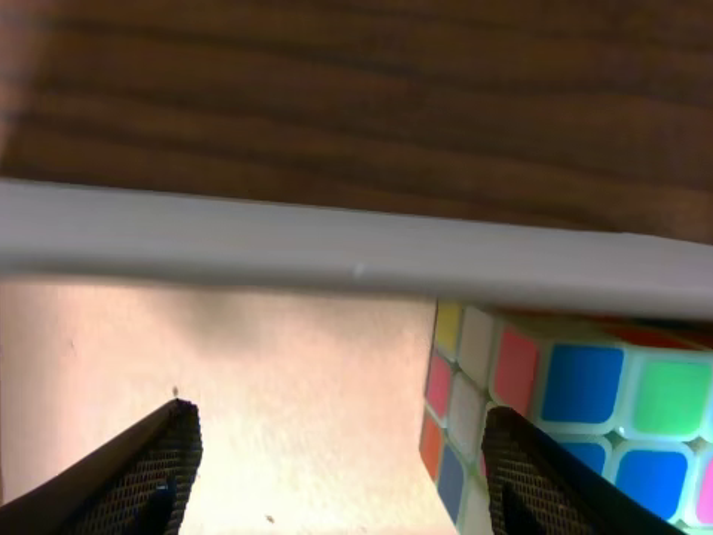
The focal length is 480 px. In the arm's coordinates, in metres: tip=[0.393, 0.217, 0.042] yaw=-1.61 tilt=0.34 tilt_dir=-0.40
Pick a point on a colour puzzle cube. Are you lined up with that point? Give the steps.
Colour puzzle cube: pixel (658, 399)
Going straight down, the gripper lands at: (319, 364)
Error right in the image ~ 0.063 m
Error up in the image ~ 0.008 m (measured in the arm's xy plane; from this camera angle, the point appears below the landing spot)
Image right, in the arm's axes = (cos(yaw), sin(yaw)) = (cos(-1.61), sin(-1.61)) = (-0.039, -0.999)
Image up, in the arm's axes = (-sin(yaw), cos(yaw)) = (0.999, -0.039)
Move = error right * image right + error up * image up = 0.063 * (-0.039, -0.999) + 0.008 * (0.999, -0.039) = (0.006, -0.063) m
Goal = tip + move = (0.393, 0.217) + (0.006, -0.063) = (0.399, 0.154) m
Distance to move = sqrt(0.006**2 + (-0.063)**2) = 0.063 m
Lined up (within 0.02 m)? 0.063 >= 0.02, so no
